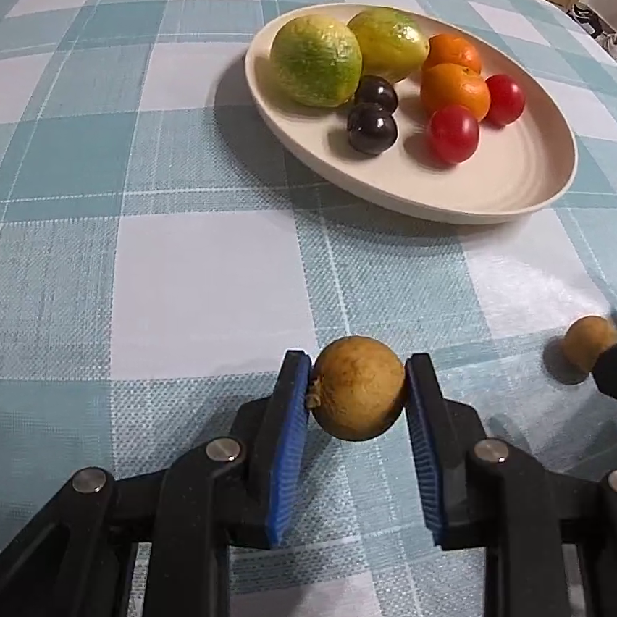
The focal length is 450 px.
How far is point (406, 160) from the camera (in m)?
0.229
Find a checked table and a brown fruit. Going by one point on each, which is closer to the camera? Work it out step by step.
Checked table: pixel (80, 261), depth ≈ 15.5 cm
Brown fruit: pixel (359, 389), depth ≈ 10.7 cm
Depths: 10.7 < 15.5
Closer to the camera: brown fruit
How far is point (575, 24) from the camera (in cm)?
49.5
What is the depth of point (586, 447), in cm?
15.9
